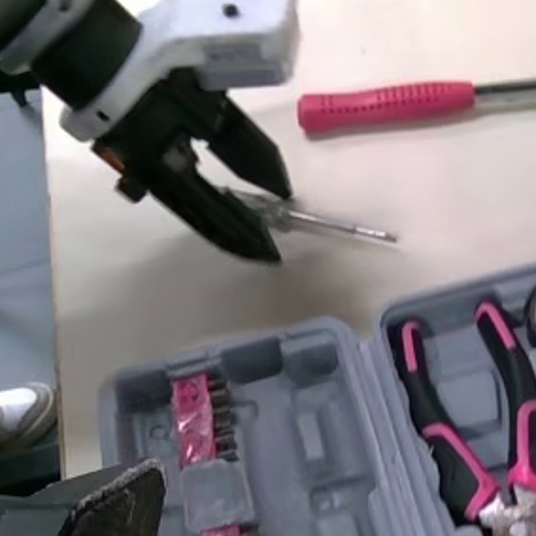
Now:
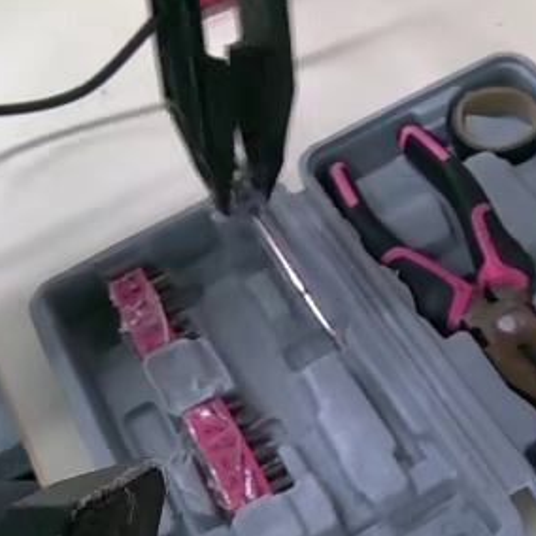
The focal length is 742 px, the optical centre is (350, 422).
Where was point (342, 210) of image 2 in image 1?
[400, 371]
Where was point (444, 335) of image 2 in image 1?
[457, 524]
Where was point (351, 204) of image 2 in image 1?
[410, 368]
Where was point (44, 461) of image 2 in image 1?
hidden
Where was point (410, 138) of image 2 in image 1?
[484, 315]
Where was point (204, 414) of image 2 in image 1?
out of view
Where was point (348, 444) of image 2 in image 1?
out of view
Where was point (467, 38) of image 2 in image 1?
out of view
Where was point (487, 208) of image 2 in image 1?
out of view
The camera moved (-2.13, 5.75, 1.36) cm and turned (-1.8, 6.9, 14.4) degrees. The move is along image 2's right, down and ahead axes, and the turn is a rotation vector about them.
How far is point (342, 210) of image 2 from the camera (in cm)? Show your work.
Same point in image 1: (400, 371)
Lens distortion: small
Without the rotation = (400, 371) rotated by (1.8, -6.9, -14.4) degrees = (294, 348)
Disparity in y = 348 - 210 = 138 px
Pixels from centre = 348 - 422 = -74 px
Depth = (focal length * move down - pixels from centre * move ahead) / disparity = (742 * 5.75 - (-74) * 1.36) / 138 = (4266.5 - (-100.64)) / 138 = 4367.14 / 138 = 31.6 cm
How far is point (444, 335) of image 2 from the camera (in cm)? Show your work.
Same point in image 1: (457, 524)
Lens distortion: small
Without the rotation = (457, 524) rotated by (1.8, -6.9, -14.4) degrees = (386, 481)
Disparity in y = 481 - 335 = 146 px
Pixels from centre = 481 - 422 = 59 px
Depth = (focal length * move down - pixels from centre * move ahead) / disparity = (742 * 5.75 - 59 * 1.36) / 146 = (4266.5 - 80.24) / 146 = 4186.26 / 146 = 28.7 cm
